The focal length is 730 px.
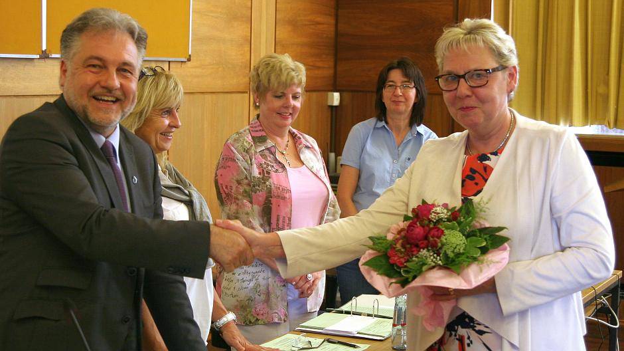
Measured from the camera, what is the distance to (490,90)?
2.12 m

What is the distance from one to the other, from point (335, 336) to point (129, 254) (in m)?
1.23

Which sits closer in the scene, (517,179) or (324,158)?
(517,179)

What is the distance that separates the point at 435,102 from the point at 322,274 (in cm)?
339

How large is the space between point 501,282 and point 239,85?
372 cm

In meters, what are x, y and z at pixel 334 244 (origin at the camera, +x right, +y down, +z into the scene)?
(0.07, 0.21, 2.28)

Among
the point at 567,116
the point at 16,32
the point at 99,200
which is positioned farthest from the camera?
the point at 567,116

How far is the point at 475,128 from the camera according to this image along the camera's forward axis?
2.17 metres

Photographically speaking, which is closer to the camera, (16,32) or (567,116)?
(16,32)

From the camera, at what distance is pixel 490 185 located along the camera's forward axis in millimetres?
2049

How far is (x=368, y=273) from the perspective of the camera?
1945mm

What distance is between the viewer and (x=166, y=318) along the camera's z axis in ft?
6.70

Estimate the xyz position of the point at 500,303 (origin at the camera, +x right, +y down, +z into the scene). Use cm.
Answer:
(50, 34, 192)

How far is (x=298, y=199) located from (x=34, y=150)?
5.73 ft

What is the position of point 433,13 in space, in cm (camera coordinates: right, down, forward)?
(106, -142, 643)

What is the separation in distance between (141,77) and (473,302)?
154 cm

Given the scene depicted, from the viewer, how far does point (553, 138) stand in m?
2.01

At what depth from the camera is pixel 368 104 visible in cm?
683

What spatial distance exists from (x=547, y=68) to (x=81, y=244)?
530cm

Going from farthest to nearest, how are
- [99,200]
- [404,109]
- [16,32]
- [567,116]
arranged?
[567,116] > [404,109] > [16,32] > [99,200]

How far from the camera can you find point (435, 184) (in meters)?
2.18

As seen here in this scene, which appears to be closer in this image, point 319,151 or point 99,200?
point 99,200

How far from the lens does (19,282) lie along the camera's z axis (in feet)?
5.26
